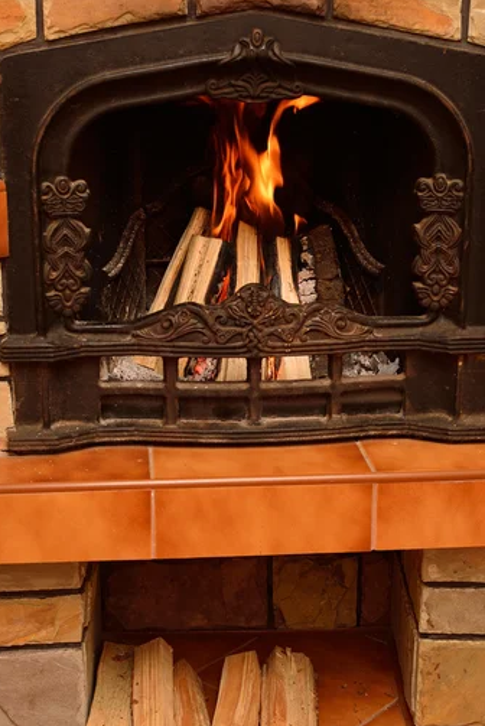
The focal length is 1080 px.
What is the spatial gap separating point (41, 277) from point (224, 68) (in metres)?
0.44

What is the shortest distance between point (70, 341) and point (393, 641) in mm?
912

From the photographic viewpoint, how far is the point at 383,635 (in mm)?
2194

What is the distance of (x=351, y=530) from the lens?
1.72 m

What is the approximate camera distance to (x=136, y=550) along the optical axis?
1699mm

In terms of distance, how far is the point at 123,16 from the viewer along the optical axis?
5.41 ft

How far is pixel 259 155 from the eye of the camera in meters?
2.02

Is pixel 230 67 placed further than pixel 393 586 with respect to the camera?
No

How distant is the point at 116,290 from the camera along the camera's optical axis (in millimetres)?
2009

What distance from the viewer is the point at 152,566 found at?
6.98ft

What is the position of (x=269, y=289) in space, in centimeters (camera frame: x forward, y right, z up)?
(178, 4, 12)

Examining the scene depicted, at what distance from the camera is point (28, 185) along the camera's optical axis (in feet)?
5.58

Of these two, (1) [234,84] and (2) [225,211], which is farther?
(2) [225,211]

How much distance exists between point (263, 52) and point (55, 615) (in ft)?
3.16

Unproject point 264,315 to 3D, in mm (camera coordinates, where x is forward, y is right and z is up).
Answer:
(1755, 36, 77)

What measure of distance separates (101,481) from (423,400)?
0.56 metres

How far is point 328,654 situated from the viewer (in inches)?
83.7

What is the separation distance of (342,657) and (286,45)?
1.16 m

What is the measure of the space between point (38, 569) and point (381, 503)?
57 centimetres

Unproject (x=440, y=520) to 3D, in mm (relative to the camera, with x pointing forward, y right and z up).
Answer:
(1716, 315, -249)

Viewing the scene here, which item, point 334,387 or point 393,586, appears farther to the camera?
point 393,586
